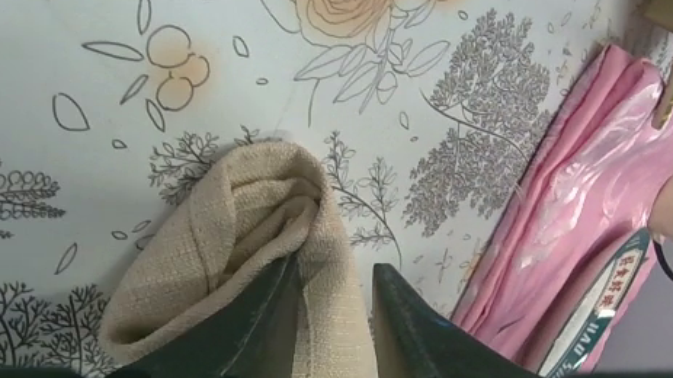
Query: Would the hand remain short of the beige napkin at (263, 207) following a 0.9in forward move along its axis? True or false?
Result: false
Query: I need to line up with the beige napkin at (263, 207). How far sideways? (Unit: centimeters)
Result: 2cm left
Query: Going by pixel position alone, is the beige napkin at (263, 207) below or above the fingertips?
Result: above
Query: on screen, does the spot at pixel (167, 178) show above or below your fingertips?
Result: above
